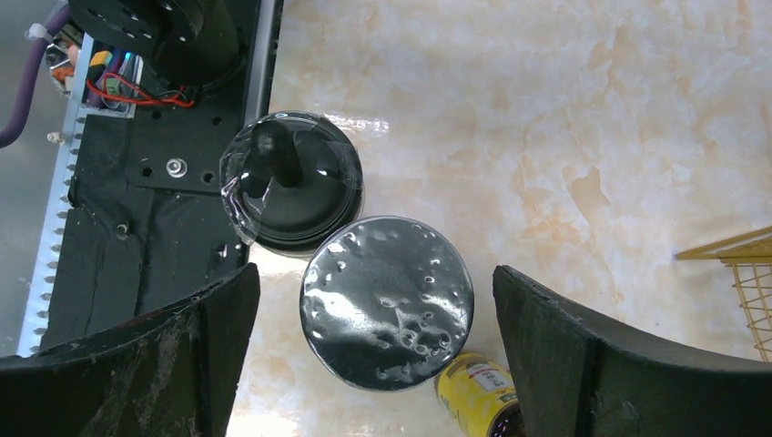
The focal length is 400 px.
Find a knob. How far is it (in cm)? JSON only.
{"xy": [291, 182], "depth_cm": 15.8}
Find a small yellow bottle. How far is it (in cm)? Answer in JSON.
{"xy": [478, 391], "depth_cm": 20.1}
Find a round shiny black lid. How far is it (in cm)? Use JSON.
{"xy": [389, 314], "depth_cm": 12.7}
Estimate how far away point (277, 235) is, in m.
0.162
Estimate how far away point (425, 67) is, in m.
0.298
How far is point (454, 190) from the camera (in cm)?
28.7
